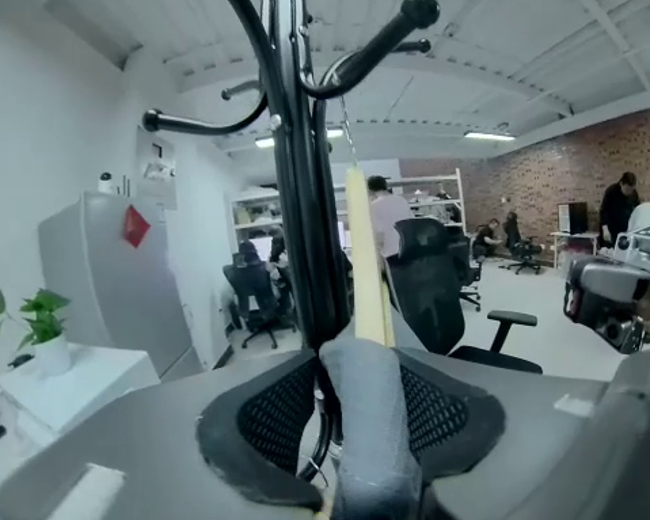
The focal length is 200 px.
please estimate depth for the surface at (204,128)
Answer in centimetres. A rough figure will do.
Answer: Approximately 14 cm.
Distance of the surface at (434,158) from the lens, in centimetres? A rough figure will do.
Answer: Approximately 372 cm.
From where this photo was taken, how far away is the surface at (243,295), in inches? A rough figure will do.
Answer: Approximately 82 in.
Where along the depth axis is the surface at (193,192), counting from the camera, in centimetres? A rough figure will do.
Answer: Approximately 178 cm.
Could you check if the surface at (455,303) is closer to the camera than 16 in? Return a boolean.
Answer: False
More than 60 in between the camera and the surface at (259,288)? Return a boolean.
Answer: True
